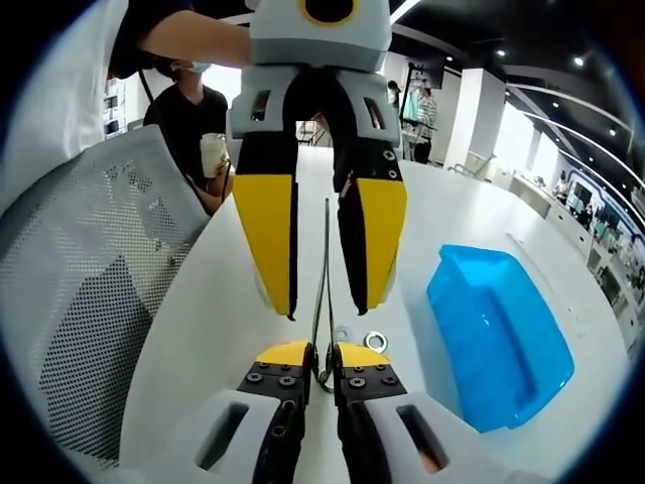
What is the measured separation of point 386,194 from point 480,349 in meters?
0.128

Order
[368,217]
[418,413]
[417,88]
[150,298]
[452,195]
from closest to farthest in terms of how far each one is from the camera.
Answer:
[418,413], [368,217], [150,298], [452,195], [417,88]

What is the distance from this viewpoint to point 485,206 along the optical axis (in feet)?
1.502

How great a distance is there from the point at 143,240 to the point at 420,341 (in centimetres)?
28.7

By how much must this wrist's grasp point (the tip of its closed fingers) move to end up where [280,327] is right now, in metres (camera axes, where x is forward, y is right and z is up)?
(0.029, -0.038, 0.000)

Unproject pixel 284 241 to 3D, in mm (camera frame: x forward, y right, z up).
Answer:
(67, -13, 2)

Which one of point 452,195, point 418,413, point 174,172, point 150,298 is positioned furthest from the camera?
point 452,195

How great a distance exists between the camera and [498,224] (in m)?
0.376

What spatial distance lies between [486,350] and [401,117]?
194.7 cm

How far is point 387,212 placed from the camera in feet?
0.240

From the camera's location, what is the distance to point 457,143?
3.104 m

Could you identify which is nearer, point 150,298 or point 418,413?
point 418,413

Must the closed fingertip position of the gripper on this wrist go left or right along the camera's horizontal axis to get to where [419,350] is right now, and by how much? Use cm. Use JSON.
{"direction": "right", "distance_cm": 7.4}

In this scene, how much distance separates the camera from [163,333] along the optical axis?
0.415ft

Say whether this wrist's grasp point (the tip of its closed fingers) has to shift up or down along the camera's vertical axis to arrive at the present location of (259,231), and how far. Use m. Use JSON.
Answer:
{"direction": "up", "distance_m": 0.067}

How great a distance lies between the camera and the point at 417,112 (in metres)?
1.454

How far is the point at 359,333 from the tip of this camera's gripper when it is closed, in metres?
0.041

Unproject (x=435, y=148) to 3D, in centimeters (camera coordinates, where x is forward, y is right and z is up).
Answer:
(353.1, 225.4, 200.4)

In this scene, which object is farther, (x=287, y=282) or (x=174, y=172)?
(x=174, y=172)

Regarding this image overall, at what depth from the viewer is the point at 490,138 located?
268.6 cm

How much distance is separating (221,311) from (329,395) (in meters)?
0.108

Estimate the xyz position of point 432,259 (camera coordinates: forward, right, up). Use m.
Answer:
(0.244, 0.137, -0.015)

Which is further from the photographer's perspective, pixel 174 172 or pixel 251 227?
pixel 174 172

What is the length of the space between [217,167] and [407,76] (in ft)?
5.750

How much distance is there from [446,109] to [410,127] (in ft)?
8.206

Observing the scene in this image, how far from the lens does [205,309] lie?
0.155 meters

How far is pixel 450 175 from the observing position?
64.1 centimetres
